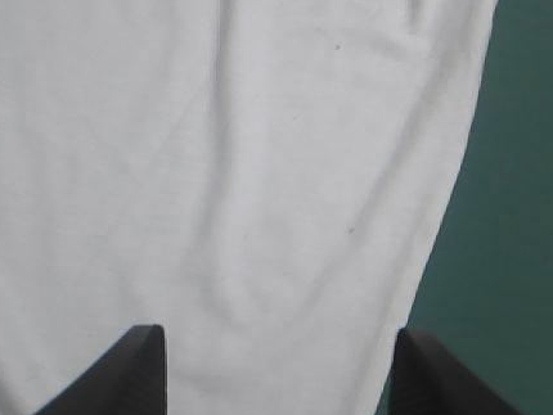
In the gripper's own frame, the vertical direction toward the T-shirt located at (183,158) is down.
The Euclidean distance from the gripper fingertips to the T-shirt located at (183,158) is 22 cm.
